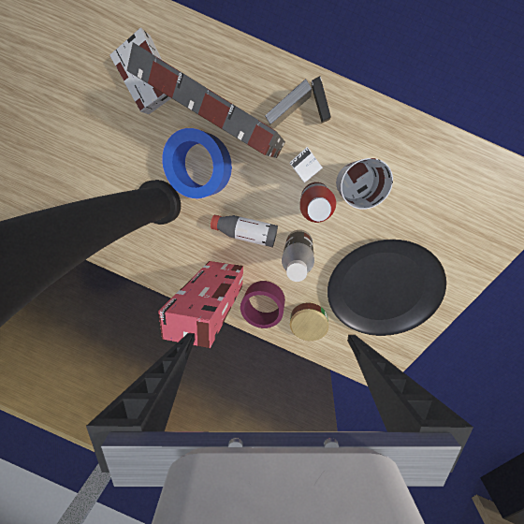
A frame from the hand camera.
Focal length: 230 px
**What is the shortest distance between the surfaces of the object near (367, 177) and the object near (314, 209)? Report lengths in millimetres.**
11

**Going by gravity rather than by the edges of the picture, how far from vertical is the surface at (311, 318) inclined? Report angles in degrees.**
90

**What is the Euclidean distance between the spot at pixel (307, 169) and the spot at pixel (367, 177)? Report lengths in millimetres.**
131

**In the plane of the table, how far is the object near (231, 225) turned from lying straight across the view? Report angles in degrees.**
11

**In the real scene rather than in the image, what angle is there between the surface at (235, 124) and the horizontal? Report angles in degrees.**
0

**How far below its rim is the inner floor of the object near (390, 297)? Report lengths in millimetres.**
14

